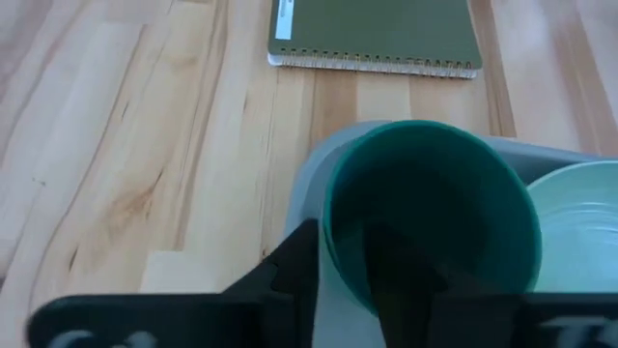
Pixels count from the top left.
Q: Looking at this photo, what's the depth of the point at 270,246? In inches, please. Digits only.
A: 7.9
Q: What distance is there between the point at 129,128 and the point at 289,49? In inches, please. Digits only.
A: 5.3
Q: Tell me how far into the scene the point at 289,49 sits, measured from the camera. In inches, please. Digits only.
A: 9.8
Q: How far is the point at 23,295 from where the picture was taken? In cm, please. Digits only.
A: 18.2
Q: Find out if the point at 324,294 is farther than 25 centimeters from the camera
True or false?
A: False.
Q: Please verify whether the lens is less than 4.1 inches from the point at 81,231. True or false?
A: False.
